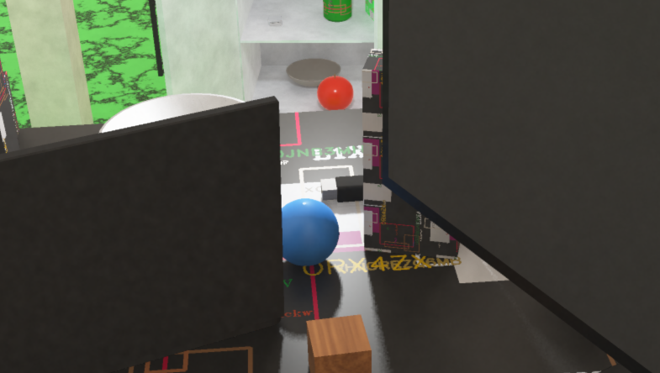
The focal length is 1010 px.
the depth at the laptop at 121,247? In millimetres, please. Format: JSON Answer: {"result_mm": 682}
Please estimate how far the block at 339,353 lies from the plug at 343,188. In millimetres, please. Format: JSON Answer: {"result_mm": 256}
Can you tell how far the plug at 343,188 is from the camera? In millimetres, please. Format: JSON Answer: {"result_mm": 926}
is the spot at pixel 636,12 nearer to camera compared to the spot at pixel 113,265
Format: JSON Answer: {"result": true}
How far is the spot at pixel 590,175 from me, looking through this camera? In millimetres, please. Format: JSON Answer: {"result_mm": 585}
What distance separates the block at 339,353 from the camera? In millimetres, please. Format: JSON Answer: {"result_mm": 696}
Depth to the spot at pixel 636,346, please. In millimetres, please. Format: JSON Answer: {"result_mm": 595}
